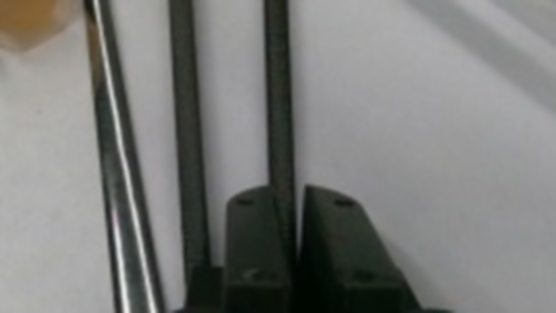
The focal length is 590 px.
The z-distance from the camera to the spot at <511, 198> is 0.119 m.
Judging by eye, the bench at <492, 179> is 0.121 m from the camera.
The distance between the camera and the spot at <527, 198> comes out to 0.120 m.
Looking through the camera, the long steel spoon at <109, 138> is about 0.117 m away.
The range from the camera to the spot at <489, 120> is 0.127 m.
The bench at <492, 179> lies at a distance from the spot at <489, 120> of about 0.014 m.
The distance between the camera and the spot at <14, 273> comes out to 0.104 m.
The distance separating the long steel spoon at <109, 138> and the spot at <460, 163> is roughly 0.071 m.
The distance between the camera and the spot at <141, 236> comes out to 0.109 m.
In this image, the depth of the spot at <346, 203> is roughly 0.094 m.
